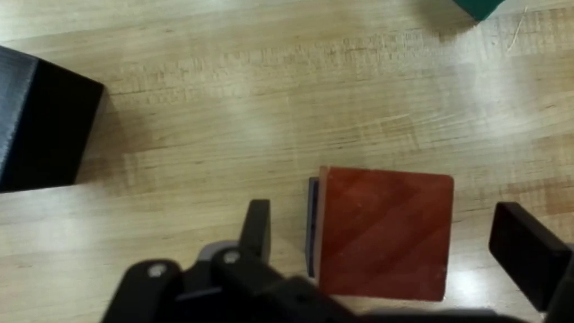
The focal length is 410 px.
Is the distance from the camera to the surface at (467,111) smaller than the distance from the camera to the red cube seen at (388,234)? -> Nope
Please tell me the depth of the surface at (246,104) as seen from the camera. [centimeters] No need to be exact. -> About 26 cm
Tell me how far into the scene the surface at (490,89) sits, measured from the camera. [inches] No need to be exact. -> About 10 in
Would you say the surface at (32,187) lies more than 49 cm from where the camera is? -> Nope
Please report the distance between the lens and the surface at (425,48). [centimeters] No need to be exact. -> About 25 cm
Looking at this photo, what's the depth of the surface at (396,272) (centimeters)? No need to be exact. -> About 16 cm
